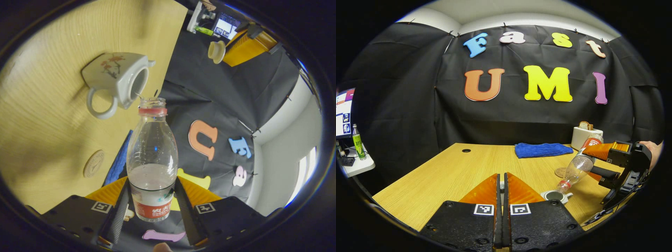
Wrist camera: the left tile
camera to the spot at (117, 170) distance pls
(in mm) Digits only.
576
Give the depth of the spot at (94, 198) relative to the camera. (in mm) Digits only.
67
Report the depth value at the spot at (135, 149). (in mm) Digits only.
111
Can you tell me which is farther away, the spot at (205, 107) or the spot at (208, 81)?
spot at (205, 107)
